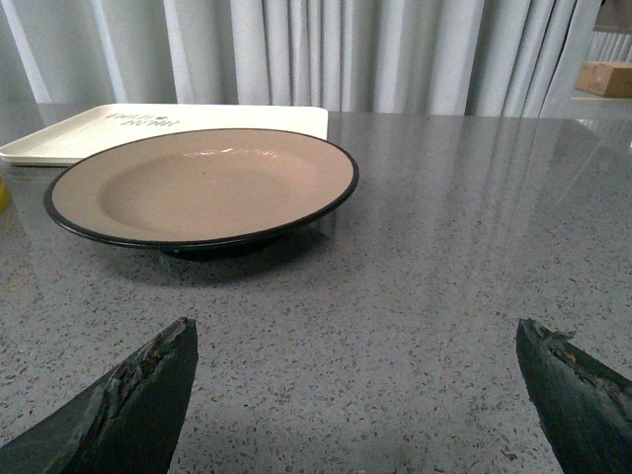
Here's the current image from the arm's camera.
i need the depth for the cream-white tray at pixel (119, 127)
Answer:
57.5cm
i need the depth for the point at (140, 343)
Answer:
20.8cm
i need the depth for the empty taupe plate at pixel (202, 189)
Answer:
34.5cm
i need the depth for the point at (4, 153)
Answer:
44.7cm
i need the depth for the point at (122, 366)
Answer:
7.8cm
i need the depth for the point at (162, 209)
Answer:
31.9cm
